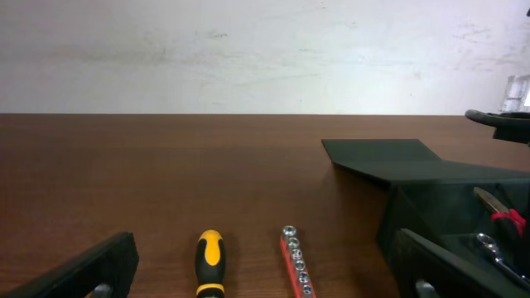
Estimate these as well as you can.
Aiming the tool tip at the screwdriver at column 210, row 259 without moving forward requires 51mm left and 130mm down.
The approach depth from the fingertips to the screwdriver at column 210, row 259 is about 109mm.
